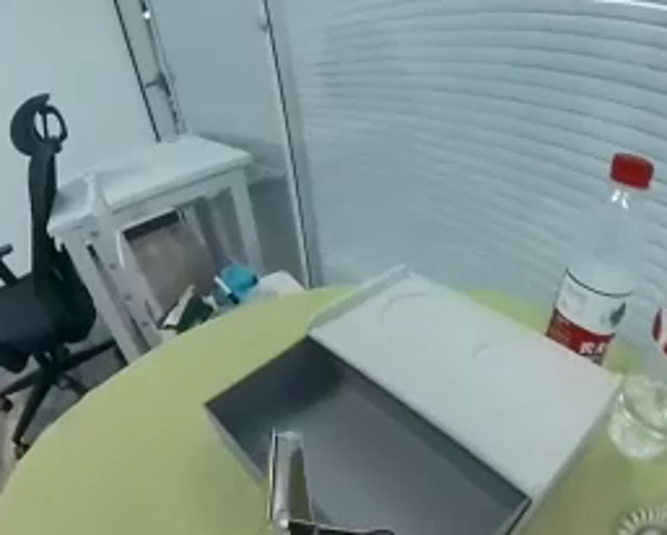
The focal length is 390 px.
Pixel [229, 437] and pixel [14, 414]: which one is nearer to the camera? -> Pixel [229, 437].
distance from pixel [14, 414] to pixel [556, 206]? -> About 201.9 cm.
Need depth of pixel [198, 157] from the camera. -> About 125.1 cm.
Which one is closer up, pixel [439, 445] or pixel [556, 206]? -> Pixel [439, 445].
